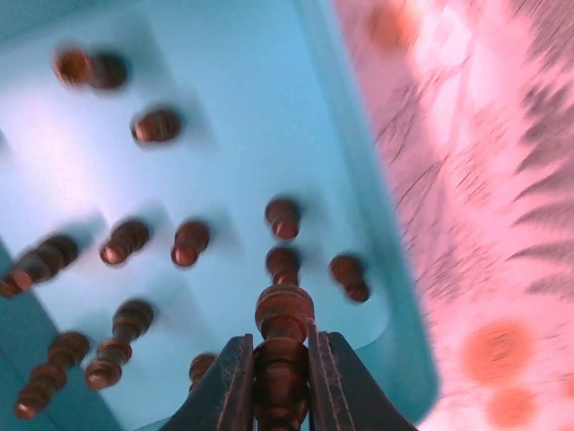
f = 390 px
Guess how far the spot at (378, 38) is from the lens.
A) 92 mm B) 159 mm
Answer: B
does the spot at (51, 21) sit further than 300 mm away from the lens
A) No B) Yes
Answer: A
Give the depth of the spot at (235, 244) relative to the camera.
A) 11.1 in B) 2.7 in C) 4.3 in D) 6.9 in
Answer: D
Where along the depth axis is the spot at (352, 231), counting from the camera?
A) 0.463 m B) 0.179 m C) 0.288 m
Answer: B
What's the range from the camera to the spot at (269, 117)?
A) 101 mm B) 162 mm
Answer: B
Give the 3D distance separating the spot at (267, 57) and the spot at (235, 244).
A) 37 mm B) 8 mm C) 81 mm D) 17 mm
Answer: C
